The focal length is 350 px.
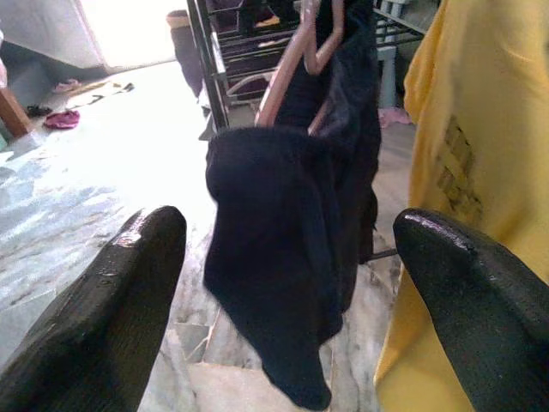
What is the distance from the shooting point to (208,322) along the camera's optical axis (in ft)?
3.01

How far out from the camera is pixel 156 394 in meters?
0.80

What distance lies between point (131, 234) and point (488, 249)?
0.07m

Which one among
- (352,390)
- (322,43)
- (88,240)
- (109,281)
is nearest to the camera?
(109,281)

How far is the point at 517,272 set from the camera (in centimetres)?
6.5

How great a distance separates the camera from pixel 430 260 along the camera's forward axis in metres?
0.09

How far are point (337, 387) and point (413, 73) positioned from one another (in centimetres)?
65.7

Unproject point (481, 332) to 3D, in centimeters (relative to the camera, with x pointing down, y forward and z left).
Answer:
(2.5, 6.8, -4.0)

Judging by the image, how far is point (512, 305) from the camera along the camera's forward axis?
6.1cm

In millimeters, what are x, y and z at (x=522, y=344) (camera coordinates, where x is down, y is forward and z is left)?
(24, 59, -42)

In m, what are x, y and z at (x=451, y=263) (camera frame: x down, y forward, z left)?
(0.013, 0.077, -0.038)

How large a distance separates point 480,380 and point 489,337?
0.01 metres

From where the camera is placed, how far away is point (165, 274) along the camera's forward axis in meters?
0.08

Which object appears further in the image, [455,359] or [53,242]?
[53,242]

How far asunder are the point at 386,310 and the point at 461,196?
0.66 meters

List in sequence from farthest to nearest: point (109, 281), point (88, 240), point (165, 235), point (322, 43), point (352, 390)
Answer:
point (88, 240), point (352, 390), point (322, 43), point (165, 235), point (109, 281)

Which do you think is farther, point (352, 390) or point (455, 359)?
point (352, 390)

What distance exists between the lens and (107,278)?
0.06 metres

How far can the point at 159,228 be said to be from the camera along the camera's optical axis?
82 millimetres

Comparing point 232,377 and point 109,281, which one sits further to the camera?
point 232,377

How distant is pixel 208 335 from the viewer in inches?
35.05

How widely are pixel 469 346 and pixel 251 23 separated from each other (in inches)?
46.33

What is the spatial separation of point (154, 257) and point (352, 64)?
0.697ft
